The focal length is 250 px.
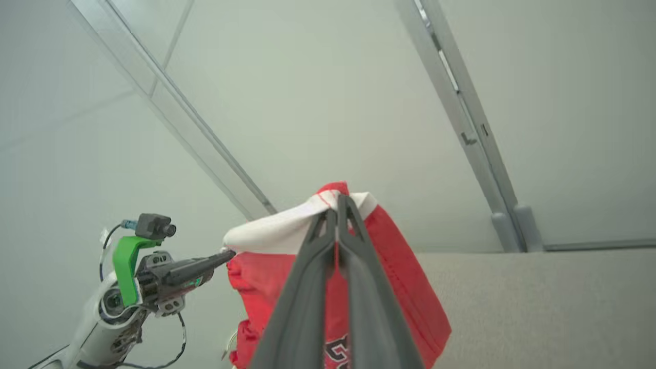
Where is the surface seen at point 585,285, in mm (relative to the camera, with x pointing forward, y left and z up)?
(263, -280, -112)

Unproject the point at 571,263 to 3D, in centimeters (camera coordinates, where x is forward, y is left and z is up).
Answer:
(28.7, -28.6, -9.5)

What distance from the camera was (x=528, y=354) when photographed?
0.250 m

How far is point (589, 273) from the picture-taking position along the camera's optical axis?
268 mm

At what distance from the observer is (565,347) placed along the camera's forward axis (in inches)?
9.34

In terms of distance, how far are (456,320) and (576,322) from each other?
0.397ft

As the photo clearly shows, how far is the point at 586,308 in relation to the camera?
0.248 m

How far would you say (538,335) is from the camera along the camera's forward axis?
0.843 feet

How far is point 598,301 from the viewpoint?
246 mm

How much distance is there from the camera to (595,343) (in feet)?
0.736

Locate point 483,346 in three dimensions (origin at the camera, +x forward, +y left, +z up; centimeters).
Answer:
(28.0, -17.6, -18.5)

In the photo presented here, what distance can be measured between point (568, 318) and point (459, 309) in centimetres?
11.1

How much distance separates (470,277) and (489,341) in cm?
8.6

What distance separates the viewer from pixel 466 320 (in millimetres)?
312

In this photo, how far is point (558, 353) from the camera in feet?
0.776
